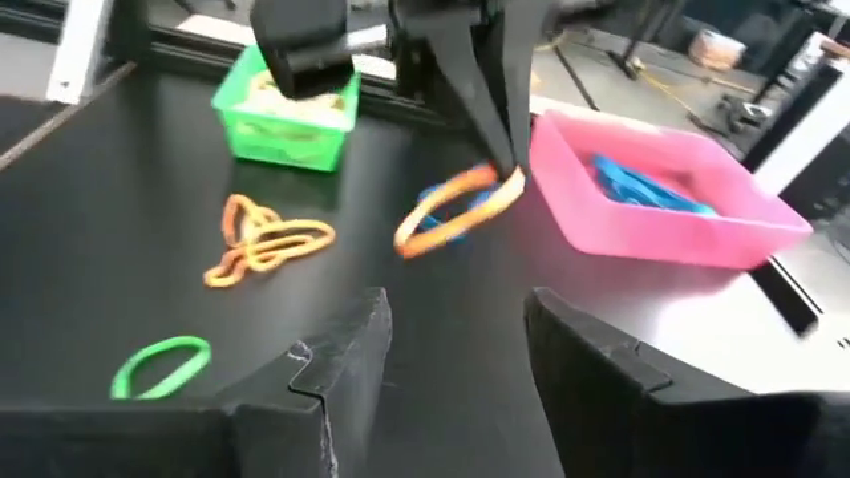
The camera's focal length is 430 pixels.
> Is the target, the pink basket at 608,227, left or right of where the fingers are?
right
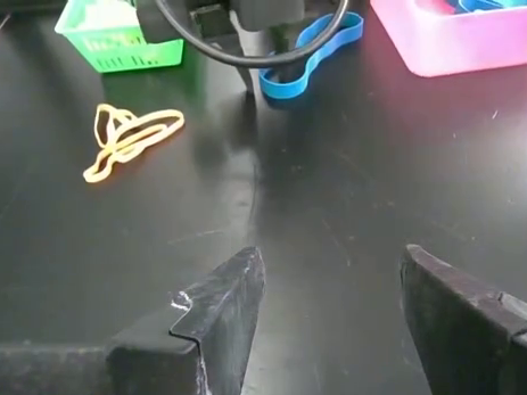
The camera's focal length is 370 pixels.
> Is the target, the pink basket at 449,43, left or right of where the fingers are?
right
